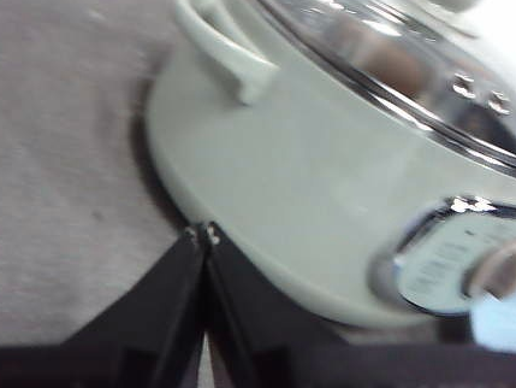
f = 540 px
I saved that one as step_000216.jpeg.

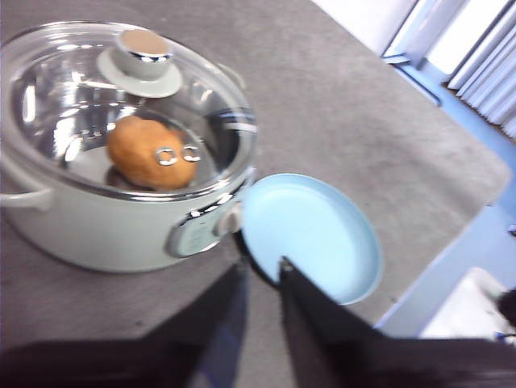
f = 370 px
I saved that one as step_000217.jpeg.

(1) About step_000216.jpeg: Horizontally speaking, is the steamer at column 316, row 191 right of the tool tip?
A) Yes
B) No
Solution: A
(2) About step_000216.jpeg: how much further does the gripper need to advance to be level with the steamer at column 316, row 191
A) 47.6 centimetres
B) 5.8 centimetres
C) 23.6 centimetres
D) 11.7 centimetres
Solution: D
